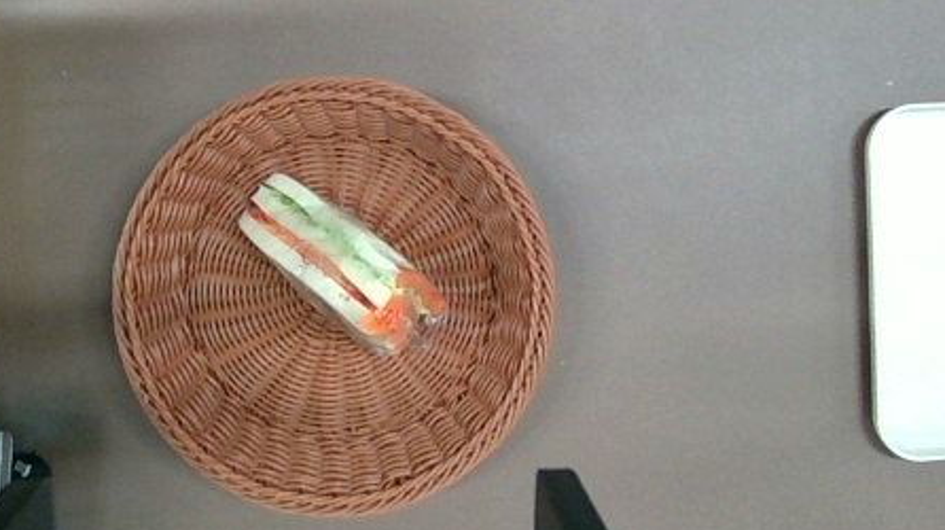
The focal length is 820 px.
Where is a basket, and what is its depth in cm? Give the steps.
Position in the image: (310, 425)
Opposite edges: (115, 297), (551, 297)
Size in the image = 551 - 115 = 436 px
Real size ≈ 28.9 cm
Depth = focal length · real size / size in the image = 820 · 28.9 / 436 = 54.4 cm
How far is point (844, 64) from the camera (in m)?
0.610
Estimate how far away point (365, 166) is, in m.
0.585
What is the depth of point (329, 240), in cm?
50.6
